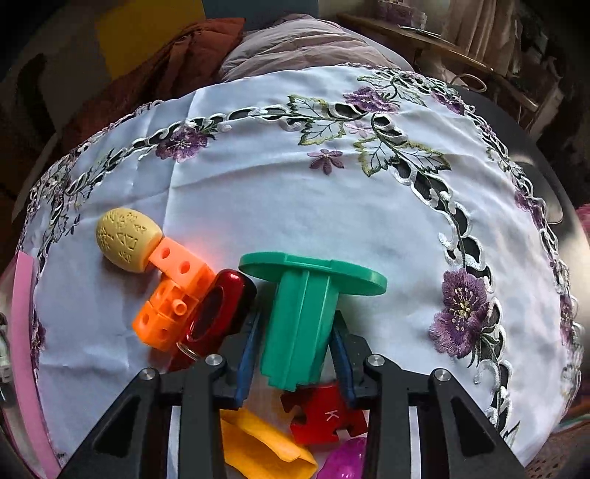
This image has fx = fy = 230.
Operator: Who's closer to the camera, the spot at (x=211, y=252) or the spot at (x=265, y=76)?
Robot: The spot at (x=211, y=252), it seems.
Operator: Who's closer to the camera, the spot at (x=239, y=276) or the spot at (x=397, y=222)?
Robot: The spot at (x=239, y=276), it seems.
Operator: Who's closer to the camera, the spot at (x=362, y=162) or the spot at (x=467, y=268)?
Robot: The spot at (x=467, y=268), it seems.
Operator: Checking: how far is the spot at (x=198, y=239) from my camera right now?
Robot: Estimated at 5.7 in.
